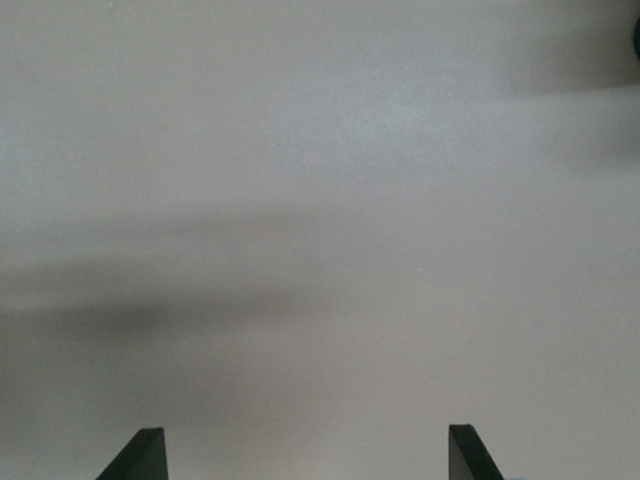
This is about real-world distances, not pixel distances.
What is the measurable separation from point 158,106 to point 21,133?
16.1 cm

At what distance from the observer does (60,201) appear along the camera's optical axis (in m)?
0.583

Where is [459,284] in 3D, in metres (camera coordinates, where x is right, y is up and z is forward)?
(0.176, -0.057, 0.598)

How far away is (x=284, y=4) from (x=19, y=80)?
12.22 inches

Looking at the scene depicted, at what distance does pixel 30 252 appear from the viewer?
1.948ft

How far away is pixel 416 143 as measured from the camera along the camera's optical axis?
567mm

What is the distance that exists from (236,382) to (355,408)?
16.1cm

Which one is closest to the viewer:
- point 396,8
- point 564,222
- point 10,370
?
point 396,8

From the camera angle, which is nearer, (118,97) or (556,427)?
(118,97)

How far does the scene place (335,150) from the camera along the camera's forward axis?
570 mm

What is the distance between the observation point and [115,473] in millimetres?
120

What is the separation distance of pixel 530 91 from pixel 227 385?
0.521m

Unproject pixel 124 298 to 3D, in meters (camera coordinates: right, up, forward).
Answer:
(-0.243, -0.073, 0.603)

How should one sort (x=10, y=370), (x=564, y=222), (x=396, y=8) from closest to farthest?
(x=396, y=8) → (x=564, y=222) → (x=10, y=370)

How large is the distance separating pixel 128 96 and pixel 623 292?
653 millimetres

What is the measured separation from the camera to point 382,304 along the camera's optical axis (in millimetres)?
603

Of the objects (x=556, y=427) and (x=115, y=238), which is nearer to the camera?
(x=115, y=238)

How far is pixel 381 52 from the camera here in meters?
0.550

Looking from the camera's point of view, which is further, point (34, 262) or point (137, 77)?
point (34, 262)

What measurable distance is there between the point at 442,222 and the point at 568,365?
0.864 ft

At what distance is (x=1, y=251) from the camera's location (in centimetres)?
59.4

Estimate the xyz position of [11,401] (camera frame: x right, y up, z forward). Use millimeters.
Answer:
(-402, -211, 629)

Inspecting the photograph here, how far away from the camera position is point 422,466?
2.114 ft
